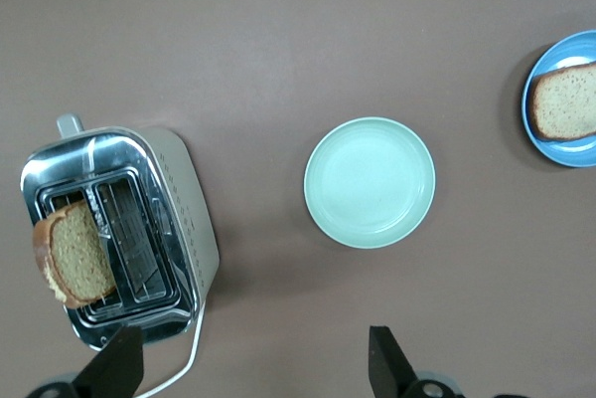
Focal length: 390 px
Q1. If you had to move the toaster by hand to line it up with the gripper, which sideways direction in the image would you move it?
A1. right

Q2. Seen in this image, does the gripper lie right or left of the bread slice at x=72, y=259?
A2. right

